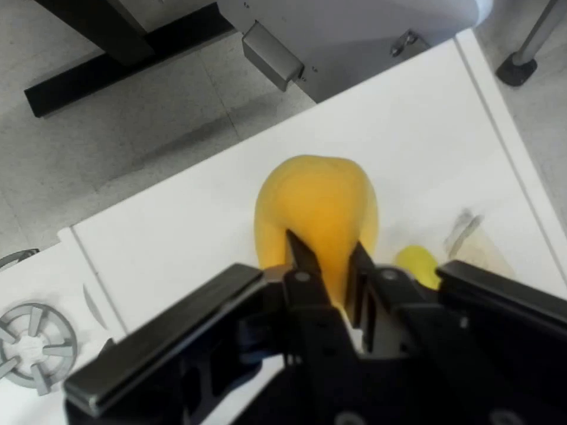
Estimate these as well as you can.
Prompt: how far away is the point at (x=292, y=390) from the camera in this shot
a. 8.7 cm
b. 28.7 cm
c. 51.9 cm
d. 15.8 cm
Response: a.

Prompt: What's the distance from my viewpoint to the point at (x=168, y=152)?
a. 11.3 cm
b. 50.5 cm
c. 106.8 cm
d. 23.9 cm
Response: c.

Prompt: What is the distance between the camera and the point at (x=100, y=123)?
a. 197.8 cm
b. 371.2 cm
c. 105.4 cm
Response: c.

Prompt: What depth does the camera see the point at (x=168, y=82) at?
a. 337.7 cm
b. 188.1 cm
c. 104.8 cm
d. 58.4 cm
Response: c.

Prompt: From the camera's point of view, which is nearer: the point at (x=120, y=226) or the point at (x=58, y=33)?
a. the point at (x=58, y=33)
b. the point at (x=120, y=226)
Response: b.

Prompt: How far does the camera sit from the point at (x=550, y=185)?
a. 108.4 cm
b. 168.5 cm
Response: a.

